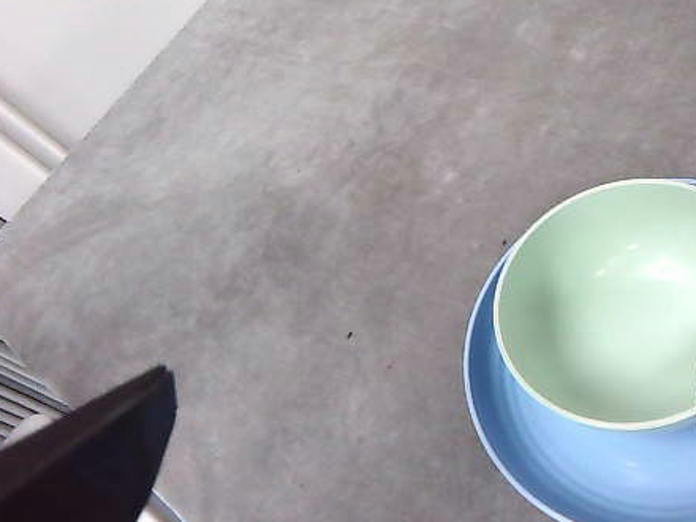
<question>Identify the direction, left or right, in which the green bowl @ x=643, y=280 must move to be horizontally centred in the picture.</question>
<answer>left</answer>
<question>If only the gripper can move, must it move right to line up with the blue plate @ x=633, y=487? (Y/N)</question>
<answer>Y</answer>
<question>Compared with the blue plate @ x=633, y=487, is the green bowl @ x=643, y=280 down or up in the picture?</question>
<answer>up</answer>
